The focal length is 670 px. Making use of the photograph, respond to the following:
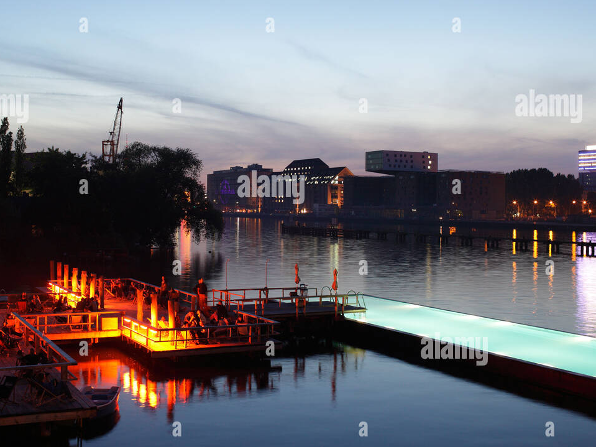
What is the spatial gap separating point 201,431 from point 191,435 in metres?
0.50

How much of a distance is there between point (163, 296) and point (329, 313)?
9.61 m

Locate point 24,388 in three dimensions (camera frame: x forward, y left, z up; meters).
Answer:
(19.84, 8.24, -4.96)

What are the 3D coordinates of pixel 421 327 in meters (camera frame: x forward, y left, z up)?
(37.28, -6.78, -5.74)

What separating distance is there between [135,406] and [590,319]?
3998cm

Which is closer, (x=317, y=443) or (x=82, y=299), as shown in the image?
(x=317, y=443)

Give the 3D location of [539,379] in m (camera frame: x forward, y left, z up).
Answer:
(27.30, -9.69, -6.26)

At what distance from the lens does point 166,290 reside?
37490 mm

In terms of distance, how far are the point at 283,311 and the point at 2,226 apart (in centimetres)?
5078

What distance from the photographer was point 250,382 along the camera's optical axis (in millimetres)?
28515

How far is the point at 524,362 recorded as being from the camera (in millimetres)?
27965

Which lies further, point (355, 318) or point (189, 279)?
point (189, 279)

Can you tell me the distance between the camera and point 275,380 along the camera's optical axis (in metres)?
29.3

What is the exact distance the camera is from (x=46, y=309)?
34265 mm

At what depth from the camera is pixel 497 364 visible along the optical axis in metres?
29.2

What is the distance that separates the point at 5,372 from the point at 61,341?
1173cm

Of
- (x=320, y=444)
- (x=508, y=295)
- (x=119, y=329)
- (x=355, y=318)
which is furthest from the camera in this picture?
(x=508, y=295)

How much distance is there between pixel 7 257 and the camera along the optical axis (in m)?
78.0

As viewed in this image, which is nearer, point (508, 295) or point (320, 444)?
point (320, 444)

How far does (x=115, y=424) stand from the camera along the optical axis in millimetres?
22512

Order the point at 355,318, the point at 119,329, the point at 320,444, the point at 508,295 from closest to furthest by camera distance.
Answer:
the point at 320,444, the point at 119,329, the point at 355,318, the point at 508,295

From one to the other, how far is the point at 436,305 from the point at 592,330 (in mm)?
12938

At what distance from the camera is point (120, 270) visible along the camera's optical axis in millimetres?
76351
